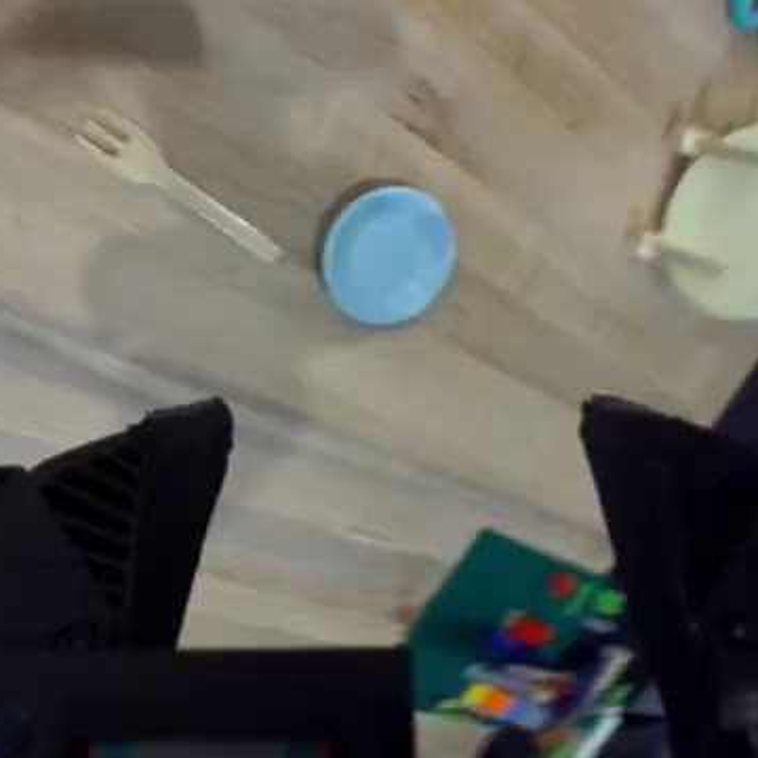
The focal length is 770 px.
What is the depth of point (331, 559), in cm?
51.2
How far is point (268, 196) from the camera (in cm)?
39.8
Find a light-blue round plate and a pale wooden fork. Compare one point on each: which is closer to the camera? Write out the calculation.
Light-blue round plate: at (388, 245), depth: about 43.0 cm
Pale wooden fork: at (118, 144), depth: about 35.9 cm
Comparison: 35.9 < 43.0
Closer to the camera: pale wooden fork
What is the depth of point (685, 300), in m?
0.553
